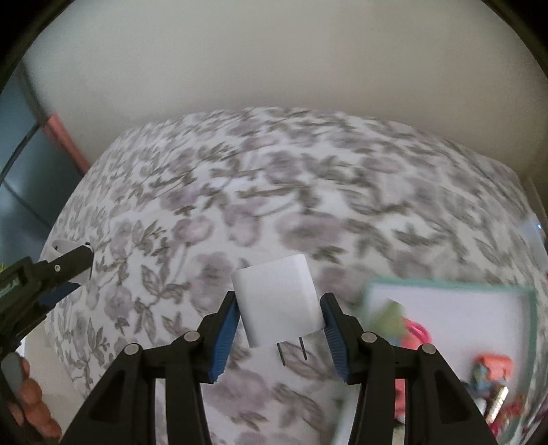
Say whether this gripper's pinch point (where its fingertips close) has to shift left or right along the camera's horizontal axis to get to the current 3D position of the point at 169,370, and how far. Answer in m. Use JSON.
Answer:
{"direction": "left", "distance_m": 0.035}

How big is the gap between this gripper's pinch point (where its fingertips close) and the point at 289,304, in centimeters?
3.3

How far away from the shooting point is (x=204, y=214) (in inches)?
11.05

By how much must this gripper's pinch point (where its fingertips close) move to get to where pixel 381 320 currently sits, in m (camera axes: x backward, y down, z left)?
(-0.030, 0.033, -0.089)

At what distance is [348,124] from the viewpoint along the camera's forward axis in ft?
1.105

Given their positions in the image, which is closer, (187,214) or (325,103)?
(187,214)

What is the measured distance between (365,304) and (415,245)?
10.9cm

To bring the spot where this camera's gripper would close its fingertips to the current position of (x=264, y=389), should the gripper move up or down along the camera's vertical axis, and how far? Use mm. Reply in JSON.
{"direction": "down", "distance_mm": 108}

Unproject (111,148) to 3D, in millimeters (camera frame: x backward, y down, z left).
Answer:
(-523, -334, 596)

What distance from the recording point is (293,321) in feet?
0.314

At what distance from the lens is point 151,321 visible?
0.709ft

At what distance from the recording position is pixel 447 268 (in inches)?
7.55

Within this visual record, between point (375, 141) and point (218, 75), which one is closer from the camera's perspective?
point (375, 141)

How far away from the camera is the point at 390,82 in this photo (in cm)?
28.5

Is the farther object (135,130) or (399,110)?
(135,130)

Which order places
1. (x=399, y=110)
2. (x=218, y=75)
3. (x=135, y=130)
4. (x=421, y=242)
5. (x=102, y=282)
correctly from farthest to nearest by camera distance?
(x=135, y=130), (x=218, y=75), (x=399, y=110), (x=102, y=282), (x=421, y=242)

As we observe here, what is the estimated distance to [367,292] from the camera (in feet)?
0.565

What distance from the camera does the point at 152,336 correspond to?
206 millimetres

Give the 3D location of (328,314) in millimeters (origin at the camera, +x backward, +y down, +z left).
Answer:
(-94, 35, -24)

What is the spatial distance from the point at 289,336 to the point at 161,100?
714mm

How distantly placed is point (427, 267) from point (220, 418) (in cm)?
28.2

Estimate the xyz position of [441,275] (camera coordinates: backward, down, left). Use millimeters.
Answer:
(-190, 40, -191)

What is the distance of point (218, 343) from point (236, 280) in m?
0.038

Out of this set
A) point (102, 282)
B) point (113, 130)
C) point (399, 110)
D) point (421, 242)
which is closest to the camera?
point (421, 242)

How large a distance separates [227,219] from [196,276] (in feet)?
0.276

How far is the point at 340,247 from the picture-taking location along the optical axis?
0.746 ft
